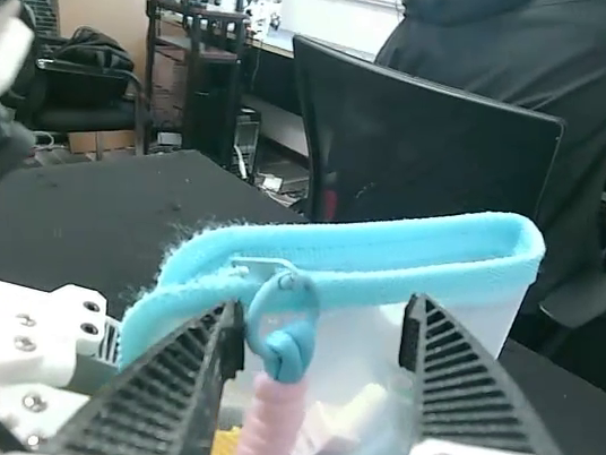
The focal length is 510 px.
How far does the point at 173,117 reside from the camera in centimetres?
219.7

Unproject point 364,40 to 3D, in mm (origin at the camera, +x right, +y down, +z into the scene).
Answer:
(270, -822, 2251)

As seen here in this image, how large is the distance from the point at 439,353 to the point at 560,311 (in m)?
0.709

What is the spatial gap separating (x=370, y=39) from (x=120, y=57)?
107.5cm

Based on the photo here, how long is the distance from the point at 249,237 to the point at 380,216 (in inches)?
26.17

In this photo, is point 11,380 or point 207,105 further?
point 207,105

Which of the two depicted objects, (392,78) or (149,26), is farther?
(149,26)

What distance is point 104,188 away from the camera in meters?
0.580

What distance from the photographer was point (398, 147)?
751 millimetres

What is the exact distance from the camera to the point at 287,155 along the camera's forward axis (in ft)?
8.135

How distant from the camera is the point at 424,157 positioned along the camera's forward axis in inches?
28.71

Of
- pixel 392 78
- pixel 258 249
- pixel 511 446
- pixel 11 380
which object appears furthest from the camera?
pixel 392 78

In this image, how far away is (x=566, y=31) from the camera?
2.249 ft

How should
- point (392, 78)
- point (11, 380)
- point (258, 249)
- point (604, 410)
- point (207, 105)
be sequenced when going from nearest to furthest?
point (11, 380) → point (258, 249) → point (604, 410) → point (392, 78) → point (207, 105)

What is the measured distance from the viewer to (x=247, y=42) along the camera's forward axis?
2.172 meters

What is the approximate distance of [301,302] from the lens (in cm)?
15.0

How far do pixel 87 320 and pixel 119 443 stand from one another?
8.2 centimetres

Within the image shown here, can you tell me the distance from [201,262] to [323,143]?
2.385 ft

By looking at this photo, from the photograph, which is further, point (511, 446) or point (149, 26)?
point (149, 26)

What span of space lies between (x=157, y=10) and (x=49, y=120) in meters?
0.723

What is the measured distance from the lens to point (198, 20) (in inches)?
77.83

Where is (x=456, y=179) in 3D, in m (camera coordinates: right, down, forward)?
(0.212, -0.067, 0.715)

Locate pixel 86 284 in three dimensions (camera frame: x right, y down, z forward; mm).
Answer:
(-183, 48, 428)
